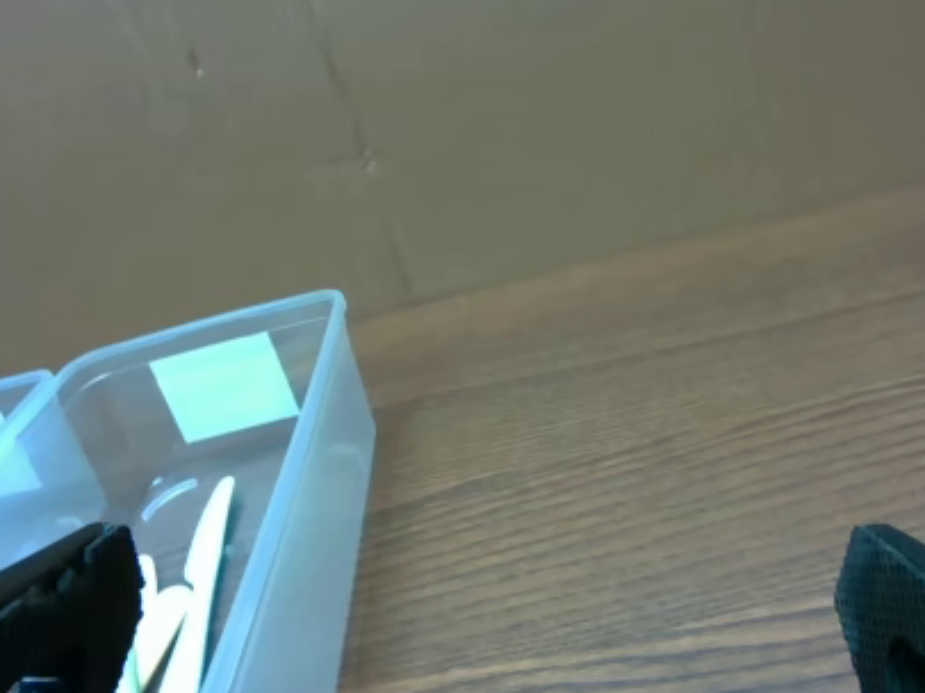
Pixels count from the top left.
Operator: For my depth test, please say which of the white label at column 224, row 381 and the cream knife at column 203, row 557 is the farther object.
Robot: white label
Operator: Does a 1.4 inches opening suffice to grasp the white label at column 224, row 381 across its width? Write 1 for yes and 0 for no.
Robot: 0
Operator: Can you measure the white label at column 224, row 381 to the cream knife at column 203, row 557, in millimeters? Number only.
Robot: 111
